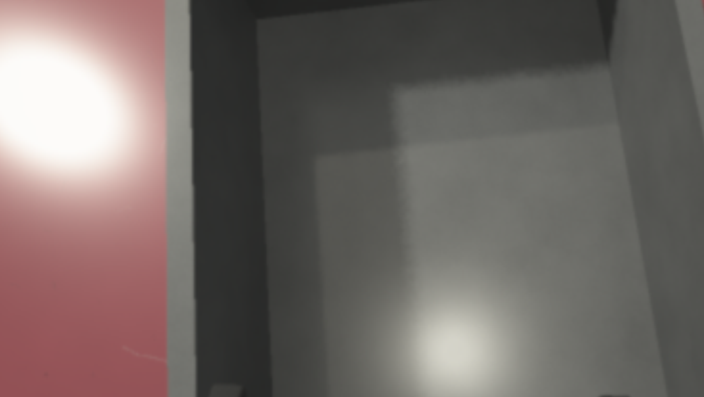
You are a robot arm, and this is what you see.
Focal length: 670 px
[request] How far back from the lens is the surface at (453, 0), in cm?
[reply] About 29 cm
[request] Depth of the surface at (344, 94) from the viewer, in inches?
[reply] About 11 in
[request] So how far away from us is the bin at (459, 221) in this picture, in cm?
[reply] About 26 cm
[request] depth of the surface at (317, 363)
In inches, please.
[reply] About 10 in
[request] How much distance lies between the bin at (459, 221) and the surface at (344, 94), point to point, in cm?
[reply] About 7 cm
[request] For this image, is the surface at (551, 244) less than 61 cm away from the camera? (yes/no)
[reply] Yes
